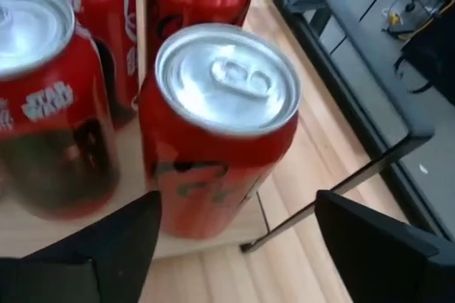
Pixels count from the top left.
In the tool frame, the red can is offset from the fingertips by 0.8 centimetres left, 3.2 centimetres up and 0.7 centimetres back.
